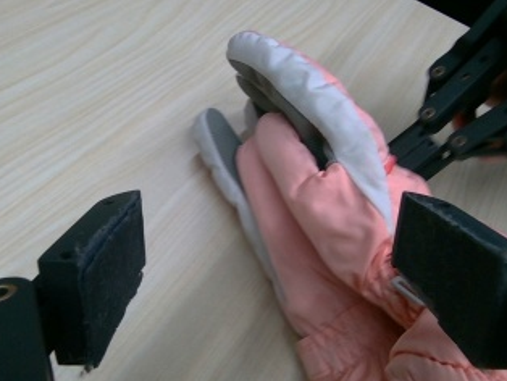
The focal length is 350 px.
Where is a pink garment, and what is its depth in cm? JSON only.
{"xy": [375, 339], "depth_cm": 16.5}
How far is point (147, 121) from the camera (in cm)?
23.9
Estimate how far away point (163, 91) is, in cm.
25.7
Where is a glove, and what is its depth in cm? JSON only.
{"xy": [314, 184], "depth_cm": 16.9}
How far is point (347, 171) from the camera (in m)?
0.167
